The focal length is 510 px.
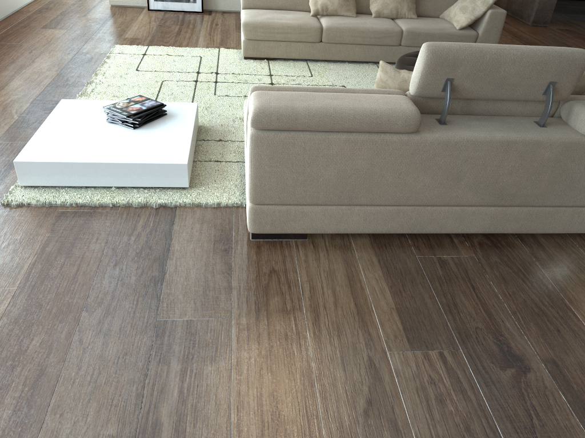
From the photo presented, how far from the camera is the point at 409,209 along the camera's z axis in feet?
8.15

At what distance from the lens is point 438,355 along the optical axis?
1.97m

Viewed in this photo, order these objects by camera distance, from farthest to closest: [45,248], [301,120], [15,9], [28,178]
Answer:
[15,9], [28,178], [45,248], [301,120]

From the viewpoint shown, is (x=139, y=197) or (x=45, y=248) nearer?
(x=45, y=248)

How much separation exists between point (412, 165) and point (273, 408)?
1.25 meters

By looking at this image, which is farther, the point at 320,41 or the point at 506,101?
the point at 320,41

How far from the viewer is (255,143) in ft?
7.26

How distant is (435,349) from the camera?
6.56ft

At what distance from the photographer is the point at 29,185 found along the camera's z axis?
274 cm

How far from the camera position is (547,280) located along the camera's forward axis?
2.40 meters

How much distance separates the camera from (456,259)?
2500 mm

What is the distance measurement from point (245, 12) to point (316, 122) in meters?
3.35

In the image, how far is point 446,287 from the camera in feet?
7.61

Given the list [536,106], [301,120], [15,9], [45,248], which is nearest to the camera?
[301,120]

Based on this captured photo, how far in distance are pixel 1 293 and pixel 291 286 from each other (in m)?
1.21

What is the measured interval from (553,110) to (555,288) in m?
0.90

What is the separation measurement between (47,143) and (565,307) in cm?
278

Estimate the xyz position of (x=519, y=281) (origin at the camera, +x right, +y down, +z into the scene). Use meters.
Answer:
(1.07, 0.29, 2.39)

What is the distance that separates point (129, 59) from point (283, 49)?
1457mm

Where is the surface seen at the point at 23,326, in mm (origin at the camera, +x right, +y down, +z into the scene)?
(-1040, 417, 1960)

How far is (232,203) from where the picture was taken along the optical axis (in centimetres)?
277

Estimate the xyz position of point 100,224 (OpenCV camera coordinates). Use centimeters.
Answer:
(-97, 3, 255)

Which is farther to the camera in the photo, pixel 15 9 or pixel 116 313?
pixel 15 9
